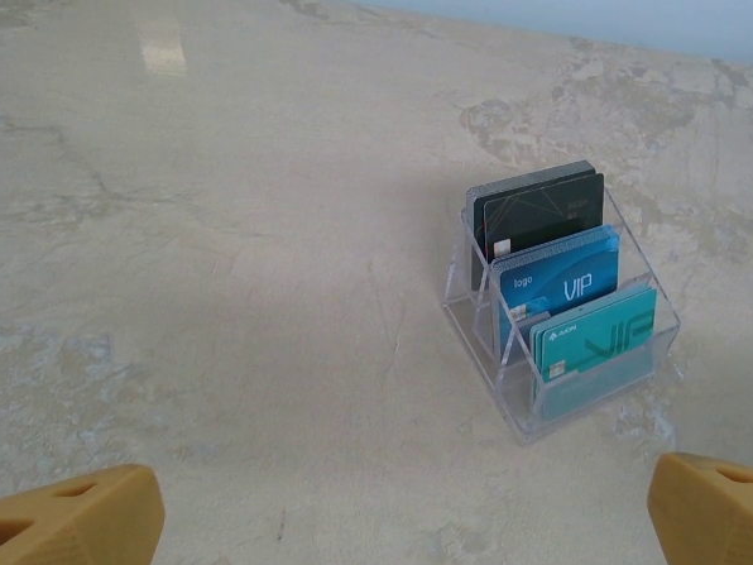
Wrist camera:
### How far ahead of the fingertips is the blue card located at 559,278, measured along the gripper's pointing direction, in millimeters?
Counting only the direction the gripper points, the blue card located at 559,278 is ahead of the jaw tips by 178 mm.

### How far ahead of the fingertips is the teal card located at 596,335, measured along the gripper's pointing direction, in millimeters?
Counting only the direction the gripper points, the teal card located at 596,335 is ahead of the jaw tips by 165 mm.

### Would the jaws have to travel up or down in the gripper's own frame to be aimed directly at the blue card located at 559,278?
For pointing at the blue card located at 559,278, the required vertical shift in gripper coordinates is down.

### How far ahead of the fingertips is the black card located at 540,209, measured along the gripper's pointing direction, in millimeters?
Counting only the direction the gripper points, the black card located at 540,209 is ahead of the jaw tips by 198 mm.

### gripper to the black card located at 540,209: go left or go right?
To line up with the black card located at 540,209, the gripper must shift right.

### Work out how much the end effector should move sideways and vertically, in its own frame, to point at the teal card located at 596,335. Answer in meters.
The alignment correction needed for the teal card located at 596,335 in the gripper's own frame is 0.11 m right and 0.06 m down.

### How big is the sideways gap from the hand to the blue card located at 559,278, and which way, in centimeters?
The left/right displacement of the blue card located at 559,278 relative to the tool tip is 9 cm right.

